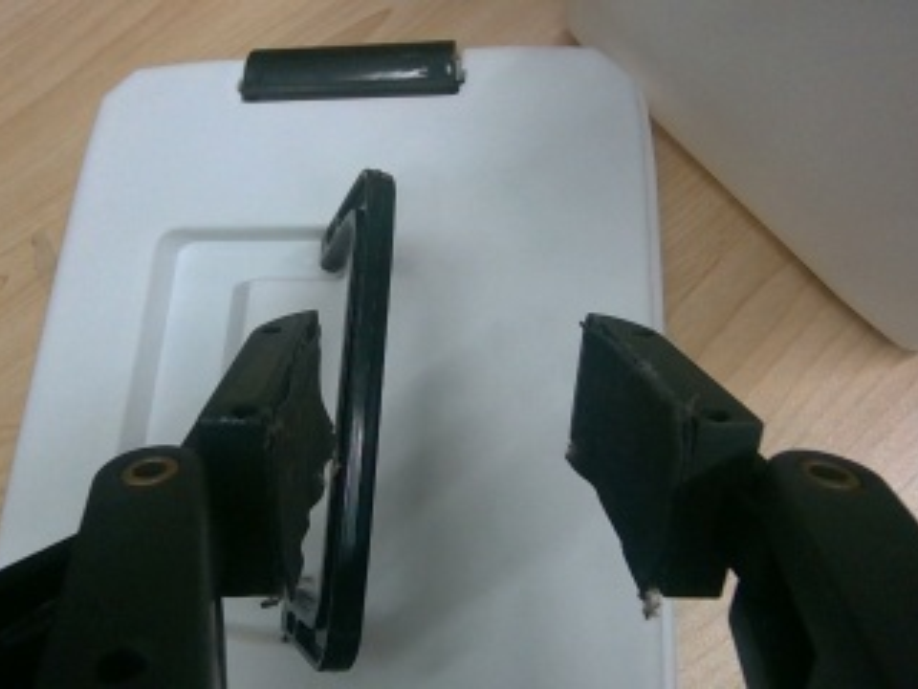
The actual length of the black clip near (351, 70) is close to 7 cm.
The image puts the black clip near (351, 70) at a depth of 19 cm.
